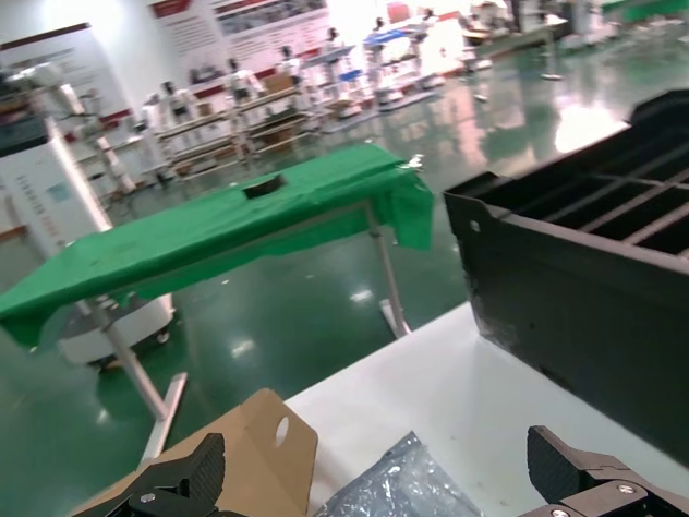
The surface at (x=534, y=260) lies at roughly 33 cm from the camera.
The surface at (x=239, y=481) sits 35 cm from the camera.
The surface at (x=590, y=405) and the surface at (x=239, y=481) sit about 29 cm from each other.
